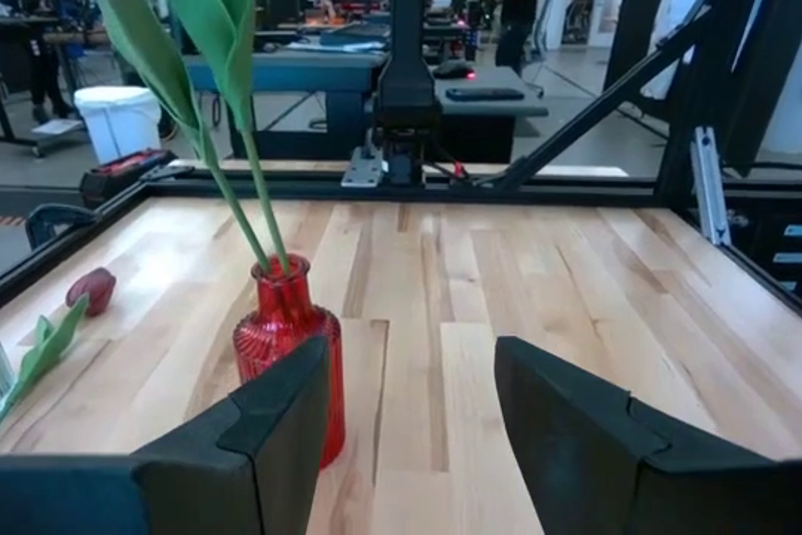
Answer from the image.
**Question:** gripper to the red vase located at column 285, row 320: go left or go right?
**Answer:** left

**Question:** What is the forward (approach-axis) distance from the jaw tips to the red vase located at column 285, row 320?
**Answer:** 13.1 centimetres

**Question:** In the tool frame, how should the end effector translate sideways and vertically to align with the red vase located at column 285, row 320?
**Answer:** 5.5 centimetres to the left; 5.4 centimetres down

